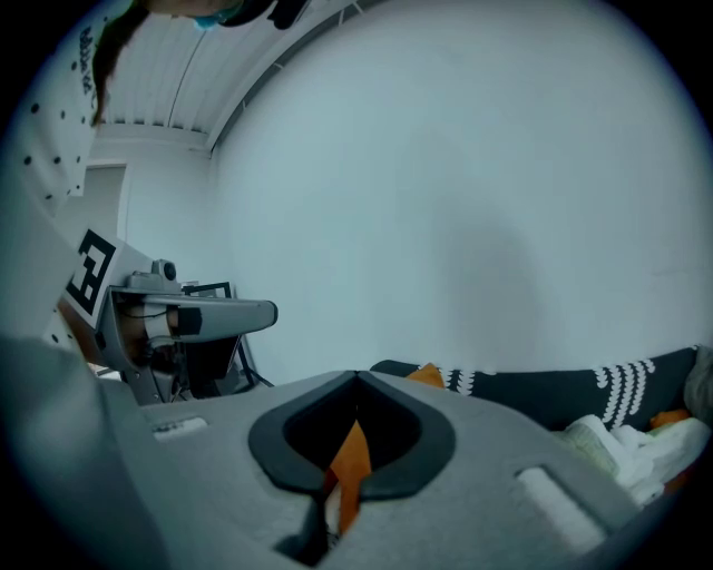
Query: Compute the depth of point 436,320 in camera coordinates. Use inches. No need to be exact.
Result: ~19 in.
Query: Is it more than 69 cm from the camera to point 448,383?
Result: No.
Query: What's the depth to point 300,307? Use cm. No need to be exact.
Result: ~80 cm.
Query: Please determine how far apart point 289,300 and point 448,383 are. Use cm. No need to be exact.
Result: ~78 cm.
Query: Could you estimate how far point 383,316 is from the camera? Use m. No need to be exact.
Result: ~0.56 m.
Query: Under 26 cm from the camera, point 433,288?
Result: No.
